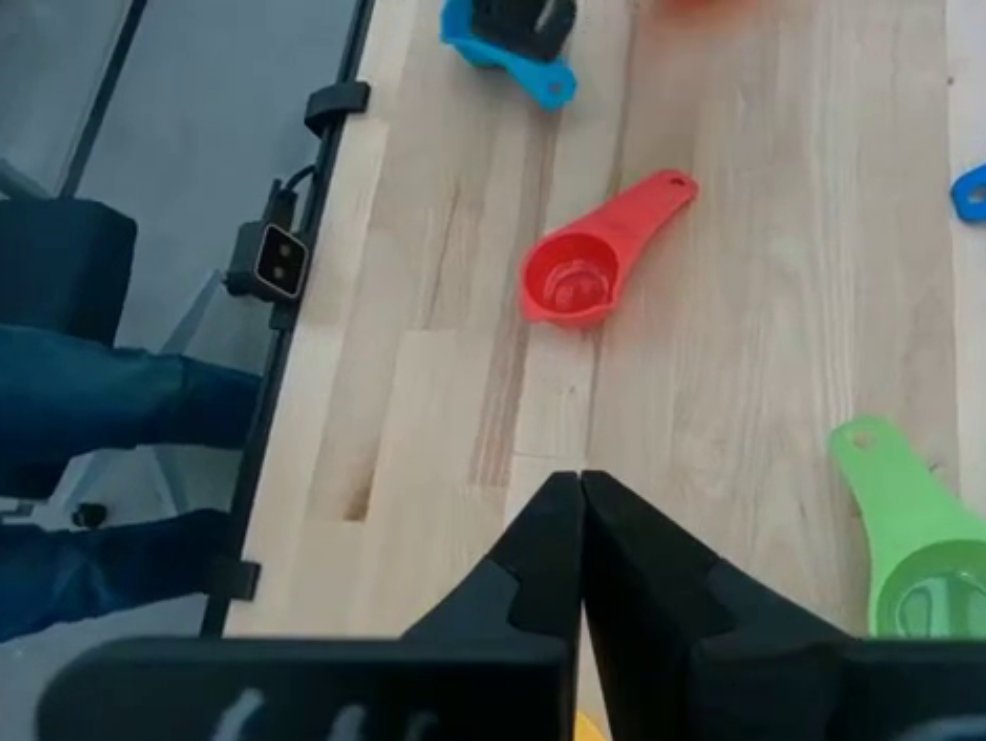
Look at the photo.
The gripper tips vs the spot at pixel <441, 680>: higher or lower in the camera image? Higher.
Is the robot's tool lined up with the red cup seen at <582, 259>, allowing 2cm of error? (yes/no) No.
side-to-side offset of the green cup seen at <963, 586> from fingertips 19.1cm right.
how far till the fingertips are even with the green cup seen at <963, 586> 15.3cm.
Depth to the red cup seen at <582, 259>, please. 41.8cm.
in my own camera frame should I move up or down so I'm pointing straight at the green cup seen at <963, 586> Down.
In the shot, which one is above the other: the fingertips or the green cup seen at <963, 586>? The fingertips.
